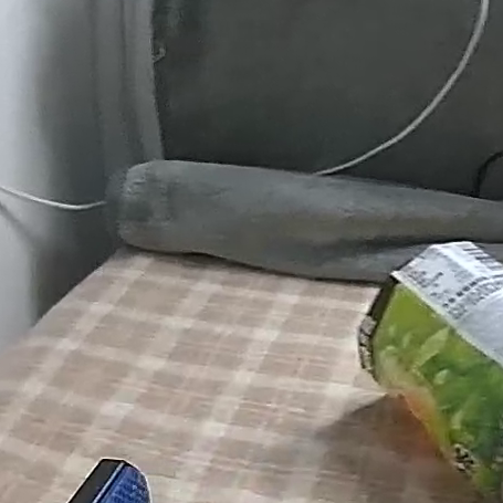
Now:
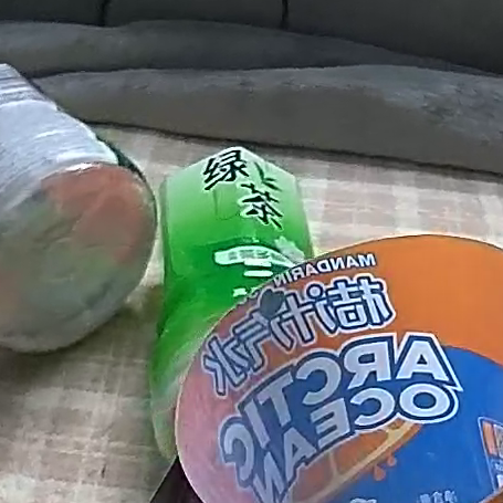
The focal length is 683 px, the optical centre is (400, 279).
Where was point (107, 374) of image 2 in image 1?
out of view
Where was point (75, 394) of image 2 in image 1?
out of view
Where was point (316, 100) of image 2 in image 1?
out of view
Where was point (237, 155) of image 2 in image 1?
out of view
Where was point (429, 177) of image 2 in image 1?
out of view
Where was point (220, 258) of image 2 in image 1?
out of view
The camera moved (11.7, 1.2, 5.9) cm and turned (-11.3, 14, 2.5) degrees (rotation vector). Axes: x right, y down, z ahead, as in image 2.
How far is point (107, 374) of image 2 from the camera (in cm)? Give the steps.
In image 1: out of view, so can't triangulate
Depth by eye ≈ 23.1 cm
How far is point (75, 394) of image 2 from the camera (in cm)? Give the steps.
In image 1: out of view, so can't triangulate
Depth by eye ≈ 22.0 cm
